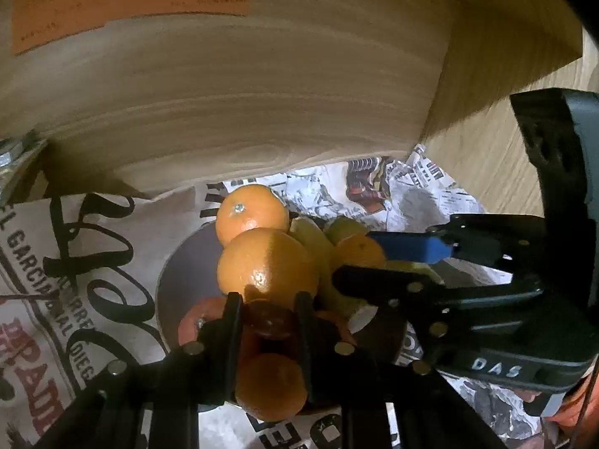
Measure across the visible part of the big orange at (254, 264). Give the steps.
Actual size ≈ 6.1 cm
Edge pixels: (219, 258), (318, 275)
Size in the image = √((318 - 219)² + (275 - 258)²) = 100 px
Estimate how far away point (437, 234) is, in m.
0.13
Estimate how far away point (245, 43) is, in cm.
17.8
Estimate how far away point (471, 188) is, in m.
0.29
